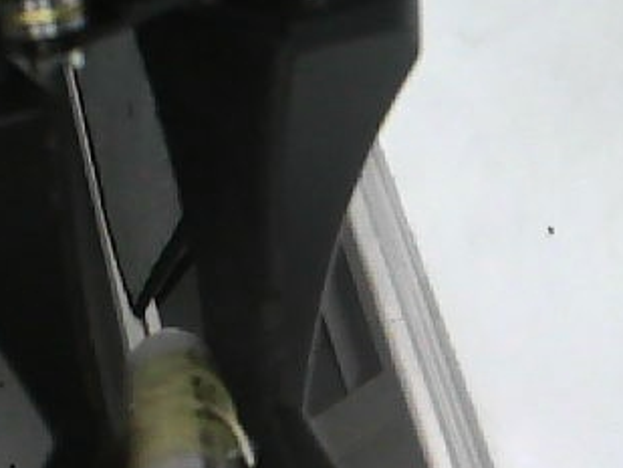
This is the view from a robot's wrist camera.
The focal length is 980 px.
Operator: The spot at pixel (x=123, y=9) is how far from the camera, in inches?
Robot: Approx. 3.8 in.
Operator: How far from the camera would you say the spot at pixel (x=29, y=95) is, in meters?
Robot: Approx. 0.095 m.
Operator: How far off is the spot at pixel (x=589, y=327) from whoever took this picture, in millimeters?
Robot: Approx. 310 mm.
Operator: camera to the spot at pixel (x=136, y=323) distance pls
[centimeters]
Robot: Approx. 70.5 cm.
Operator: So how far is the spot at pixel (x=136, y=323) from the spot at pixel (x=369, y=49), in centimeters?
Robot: Approx. 61.1 cm.
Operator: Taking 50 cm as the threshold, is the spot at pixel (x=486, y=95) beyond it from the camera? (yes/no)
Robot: No.
